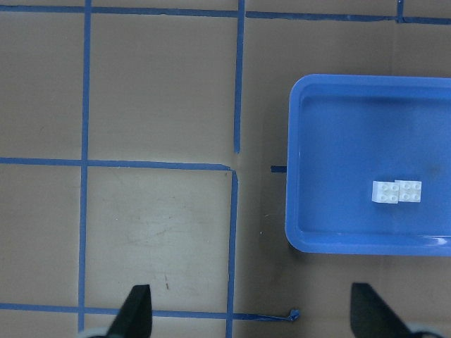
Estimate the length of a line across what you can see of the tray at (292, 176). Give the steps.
Actual size ≈ 25.4 cm
Opposite edges: (367, 254), (372, 76)
Size in the image = √((372 - 367)² + (254 - 76)²) = 178 px
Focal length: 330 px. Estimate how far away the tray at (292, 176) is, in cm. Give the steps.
Depth = focal length · actual size / size in the image = 330 · 25.4 / 178 = 47.1 cm
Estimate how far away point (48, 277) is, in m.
0.539
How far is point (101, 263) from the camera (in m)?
0.533
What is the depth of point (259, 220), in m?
0.526
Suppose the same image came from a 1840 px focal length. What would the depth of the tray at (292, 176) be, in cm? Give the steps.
Depth = focal length · actual size / size in the image = 1840 · 25.4 / 178 = 262.6 cm
